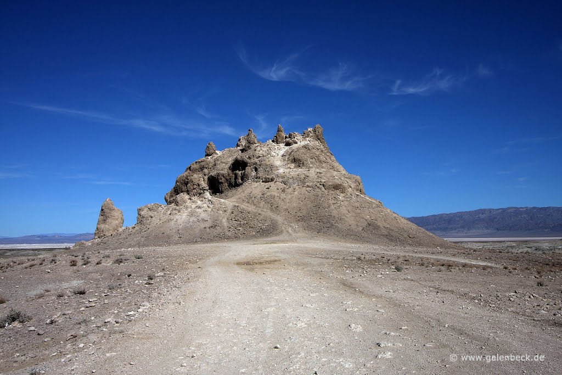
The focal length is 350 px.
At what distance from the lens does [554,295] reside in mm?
11477

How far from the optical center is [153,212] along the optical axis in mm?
47969

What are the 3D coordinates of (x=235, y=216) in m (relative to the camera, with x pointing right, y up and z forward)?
(-5.89, -3.72, 45.75)

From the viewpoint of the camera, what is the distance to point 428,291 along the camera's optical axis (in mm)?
12367

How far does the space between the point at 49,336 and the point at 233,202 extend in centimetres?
4206

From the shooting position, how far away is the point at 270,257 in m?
23.6

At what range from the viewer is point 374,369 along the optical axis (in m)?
6.09

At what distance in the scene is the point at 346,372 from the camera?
6020 millimetres

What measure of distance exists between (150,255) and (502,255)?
2815cm

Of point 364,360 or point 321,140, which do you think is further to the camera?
point 321,140

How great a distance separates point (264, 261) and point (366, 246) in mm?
14084

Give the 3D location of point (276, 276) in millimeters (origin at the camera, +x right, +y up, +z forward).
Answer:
(-214, -4105, 16125)

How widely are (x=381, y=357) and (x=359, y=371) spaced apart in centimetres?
76

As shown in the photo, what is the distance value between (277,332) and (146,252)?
2214 centimetres

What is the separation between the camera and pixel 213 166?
68.6 m

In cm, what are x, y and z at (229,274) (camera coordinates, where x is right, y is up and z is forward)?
(-250, -421, 1695)

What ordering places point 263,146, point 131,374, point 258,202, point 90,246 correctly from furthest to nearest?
1. point 263,146
2. point 258,202
3. point 90,246
4. point 131,374

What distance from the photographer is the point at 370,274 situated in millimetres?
16234

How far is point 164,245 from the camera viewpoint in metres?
37.0

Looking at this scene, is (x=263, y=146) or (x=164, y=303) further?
(x=263, y=146)

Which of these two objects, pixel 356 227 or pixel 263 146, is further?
pixel 263 146

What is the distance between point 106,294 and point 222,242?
2621 cm

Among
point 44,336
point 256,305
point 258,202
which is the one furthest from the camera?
point 258,202
